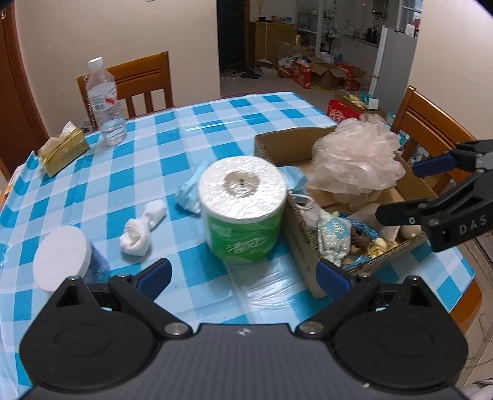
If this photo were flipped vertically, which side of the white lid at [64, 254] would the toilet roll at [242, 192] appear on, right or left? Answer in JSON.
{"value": "right"}
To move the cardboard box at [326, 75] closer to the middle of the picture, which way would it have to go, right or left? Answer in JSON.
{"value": "left"}
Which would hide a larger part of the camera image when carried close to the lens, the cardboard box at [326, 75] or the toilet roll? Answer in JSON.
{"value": "the cardboard box"}
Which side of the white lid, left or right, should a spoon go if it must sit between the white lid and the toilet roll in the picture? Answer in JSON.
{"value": "right"}
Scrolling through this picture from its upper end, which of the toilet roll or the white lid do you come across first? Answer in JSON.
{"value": "the toilet roll"}
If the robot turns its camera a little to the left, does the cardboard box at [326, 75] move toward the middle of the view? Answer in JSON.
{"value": "no"}
